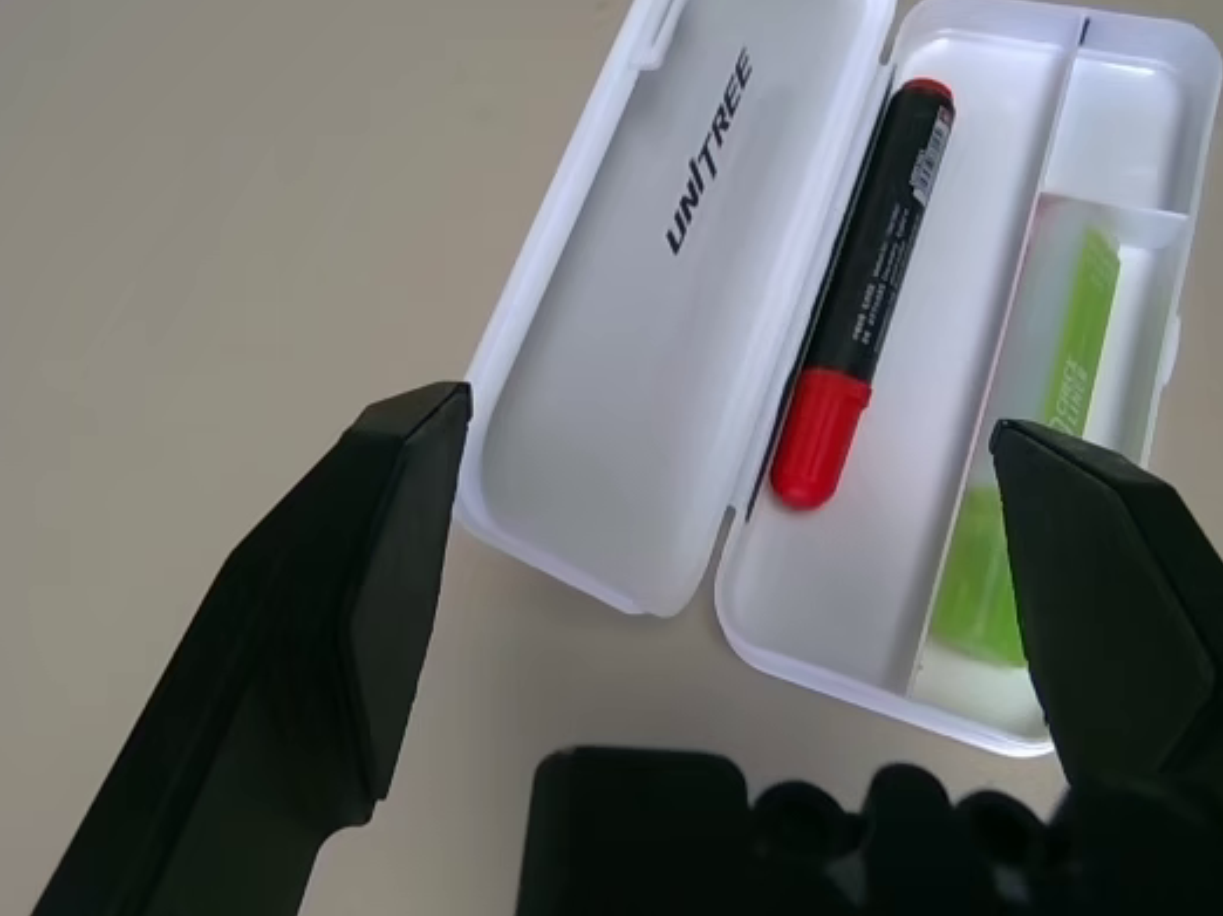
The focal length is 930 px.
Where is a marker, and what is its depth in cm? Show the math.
Position in the image: (835, 385)
Edge pixels: (828, 284), (893, 303)
Span in the image = √((893 − 828)² + (303 − 284)²) = 68 px
Physical span ≈ 1.7 cm
Distance = focal length × physical span / span in the image = 930 × 1.7 / 68 = 23.2 cm
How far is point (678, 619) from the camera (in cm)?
22.6
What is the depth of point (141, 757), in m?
0.066
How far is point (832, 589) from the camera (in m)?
0.219
